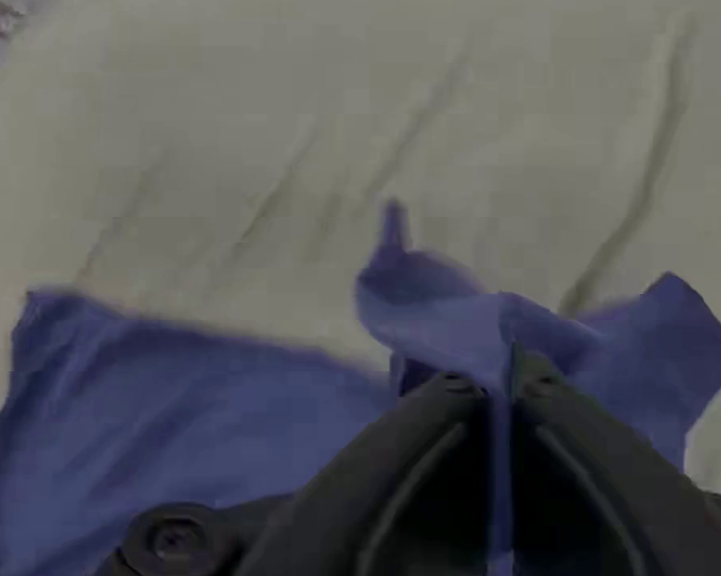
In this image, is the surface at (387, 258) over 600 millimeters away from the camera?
no
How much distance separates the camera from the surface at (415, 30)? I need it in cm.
44.6 centimeters or so.
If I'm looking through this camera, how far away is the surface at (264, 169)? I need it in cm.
Estimated at 40.3 centimeters.
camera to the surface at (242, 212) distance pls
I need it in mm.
Roughly 388 millimeters from the viewpoint.
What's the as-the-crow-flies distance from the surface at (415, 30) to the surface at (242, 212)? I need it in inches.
Approximately 10.8 inches.
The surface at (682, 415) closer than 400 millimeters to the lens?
yes
